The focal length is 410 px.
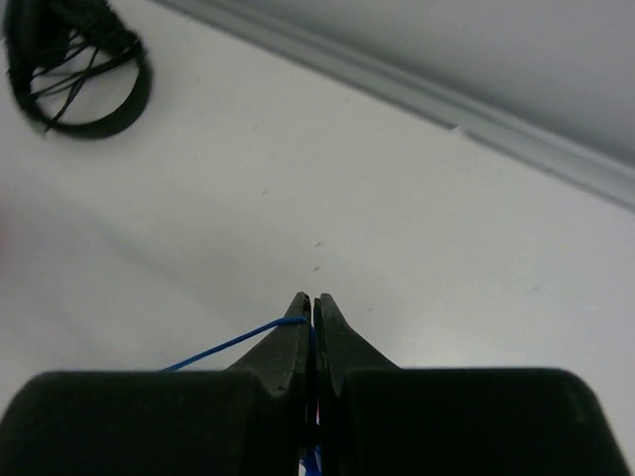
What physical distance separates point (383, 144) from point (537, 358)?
267 millimetres

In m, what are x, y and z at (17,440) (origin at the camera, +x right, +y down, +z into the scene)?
(-0.023, 0.016, 0.031)

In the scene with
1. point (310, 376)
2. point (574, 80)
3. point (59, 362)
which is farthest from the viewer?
point (59, 362)

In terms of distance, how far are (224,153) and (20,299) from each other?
0.292m

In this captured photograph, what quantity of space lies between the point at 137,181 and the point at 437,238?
0.353m

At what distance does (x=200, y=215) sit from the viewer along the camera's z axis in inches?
18.21

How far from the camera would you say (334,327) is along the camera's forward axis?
106mm

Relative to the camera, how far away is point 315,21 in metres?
0.520

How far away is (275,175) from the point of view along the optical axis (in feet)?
1.520

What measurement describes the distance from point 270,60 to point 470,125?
0.837 ft

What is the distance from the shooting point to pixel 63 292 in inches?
18.17

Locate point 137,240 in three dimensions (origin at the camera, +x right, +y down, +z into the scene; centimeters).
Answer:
(-20.7, 0.3, 46.5)

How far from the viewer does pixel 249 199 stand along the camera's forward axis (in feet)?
1.509

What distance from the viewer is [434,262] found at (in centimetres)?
41.5

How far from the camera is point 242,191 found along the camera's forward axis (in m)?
0.464

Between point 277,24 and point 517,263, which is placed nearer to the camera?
point 517,263

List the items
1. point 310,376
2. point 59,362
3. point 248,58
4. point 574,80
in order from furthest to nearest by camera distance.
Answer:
point 248,58, point 59,362, point 574,80, point 310,376

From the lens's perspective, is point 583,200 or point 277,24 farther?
point 277,24

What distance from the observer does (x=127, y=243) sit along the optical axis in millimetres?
466

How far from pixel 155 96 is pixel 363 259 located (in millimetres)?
337

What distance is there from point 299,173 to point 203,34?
243 mm

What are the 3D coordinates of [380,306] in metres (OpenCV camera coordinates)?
(0.064, 0.069, 0.411)
